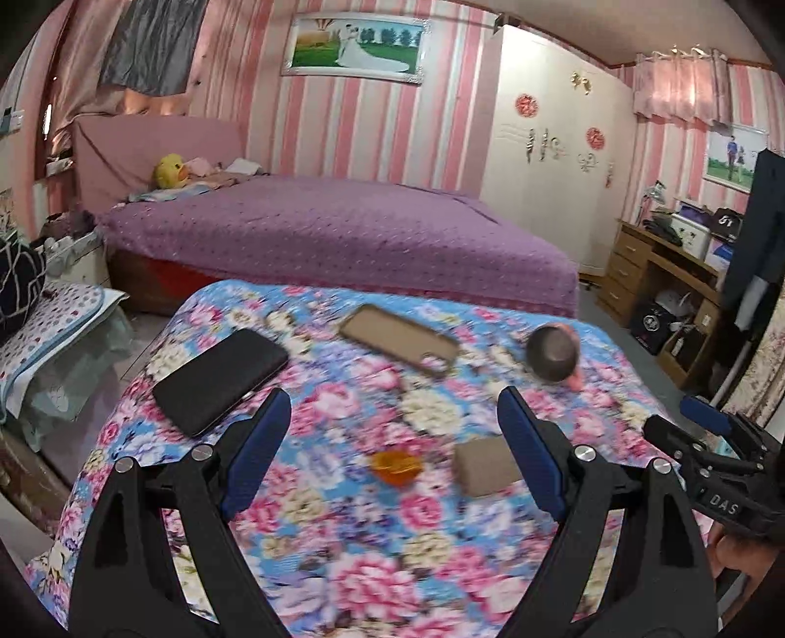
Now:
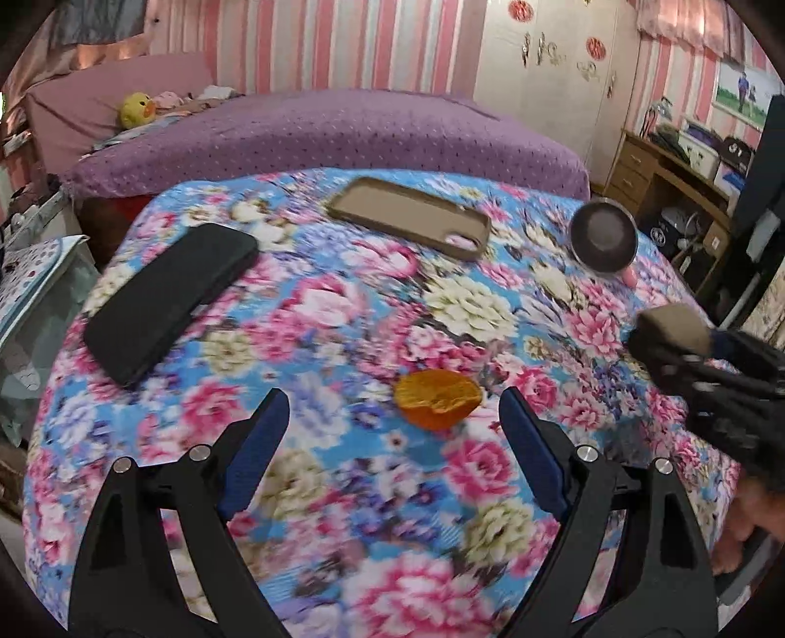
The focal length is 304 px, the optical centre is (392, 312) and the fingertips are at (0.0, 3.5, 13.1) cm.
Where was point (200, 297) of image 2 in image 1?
[249, 386]
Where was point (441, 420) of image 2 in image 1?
[398, 479]
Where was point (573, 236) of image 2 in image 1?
[529, 354]
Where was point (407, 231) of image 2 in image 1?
[395, 353]
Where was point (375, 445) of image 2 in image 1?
[357, 490]
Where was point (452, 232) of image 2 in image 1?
[428, 354]
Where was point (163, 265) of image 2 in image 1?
[216, 354]
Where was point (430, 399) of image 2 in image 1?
[392, 466]
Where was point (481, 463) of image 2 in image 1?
[423, 508]
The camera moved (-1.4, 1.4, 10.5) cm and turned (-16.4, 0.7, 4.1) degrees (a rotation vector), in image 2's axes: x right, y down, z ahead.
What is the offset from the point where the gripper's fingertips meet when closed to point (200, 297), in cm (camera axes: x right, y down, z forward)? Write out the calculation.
Match in image 1: (249, 386)
Lens distortion: too large to triangulate
Estimated depth ~ 17.1 cm
Right of the camera ~ -12.6 cm
Down from the camera ~ -1.0 cm
From the fingertips = (right, down, depth) - fingertips = (-12.6, -1.0, 17.1) - (0.0, 3.5, 13.1) = (-12.6, -4.5, 4.0) cm
Between the fingers? no
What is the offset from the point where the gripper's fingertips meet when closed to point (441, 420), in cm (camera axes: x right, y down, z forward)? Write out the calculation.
Match in image 1: (398, 479)
Lens distortion: too large to triangulate
Estimated depth ~ 13.2 cm
Right of the camera ~ 2.3 cm
Down from the camera ~ 4.9 cm
From the fingertips = (right, down, depth) - fingertips = (2.3, 4.9, 13.2) - (0.0, 3.5, 13.1) = (2.3, 1.4, 0.1) cm
Between the fingers? maybe
